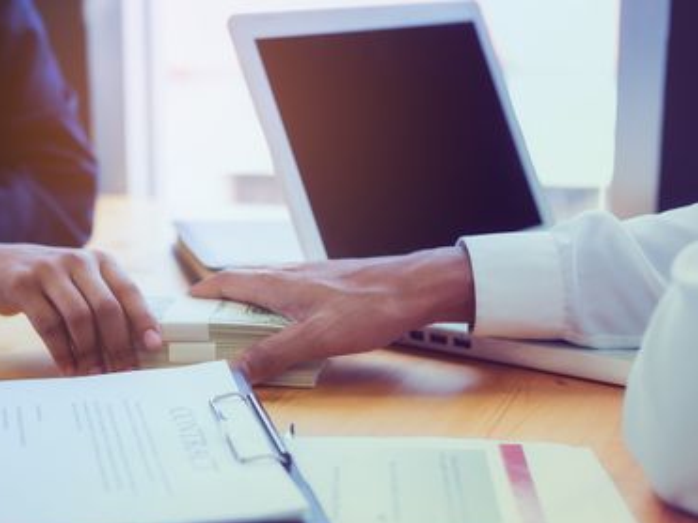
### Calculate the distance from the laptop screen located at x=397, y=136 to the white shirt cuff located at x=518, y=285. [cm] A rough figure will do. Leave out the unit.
25

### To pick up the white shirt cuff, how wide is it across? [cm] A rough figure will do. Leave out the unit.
8

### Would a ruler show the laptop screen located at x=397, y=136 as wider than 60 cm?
No

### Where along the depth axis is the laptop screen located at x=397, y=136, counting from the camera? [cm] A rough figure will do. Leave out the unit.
133

